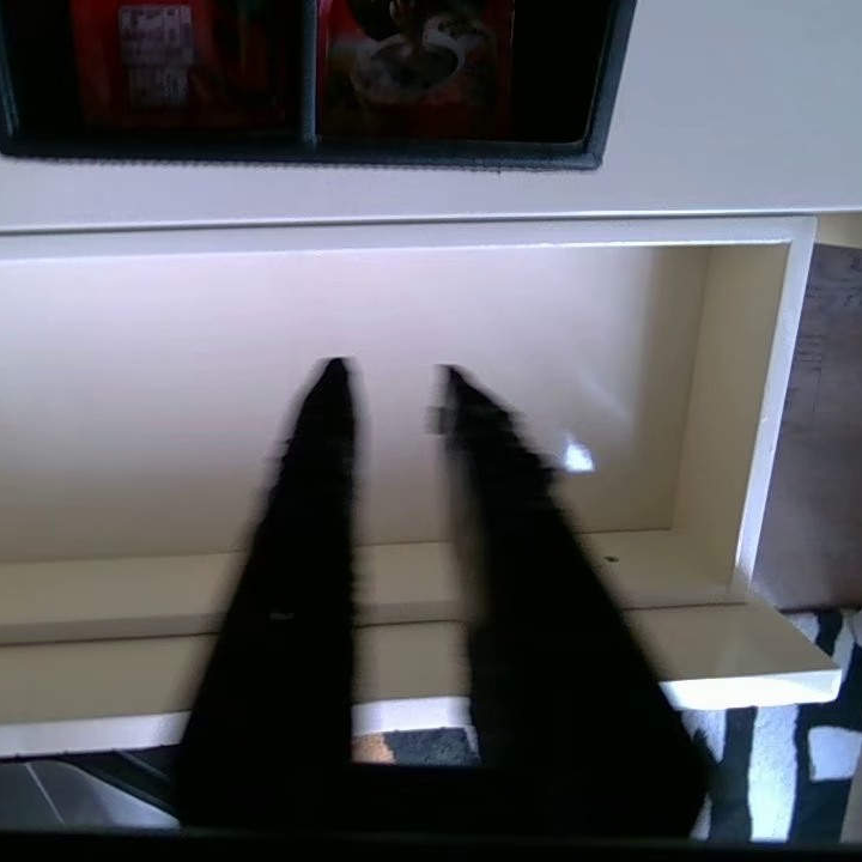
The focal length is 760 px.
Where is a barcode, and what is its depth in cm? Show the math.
Location: (165, 37)
Edges: (120, 35), (193, 35)
Apparent span = 193 - 120 = 73 px
True span ~ 2.3 cm
Distance = focal length * true span / apparent span = 760 * 2.3 / 73 = 23.9 cm
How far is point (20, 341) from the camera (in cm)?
39.2
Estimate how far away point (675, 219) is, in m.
0.288
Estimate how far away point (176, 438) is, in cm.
41.9
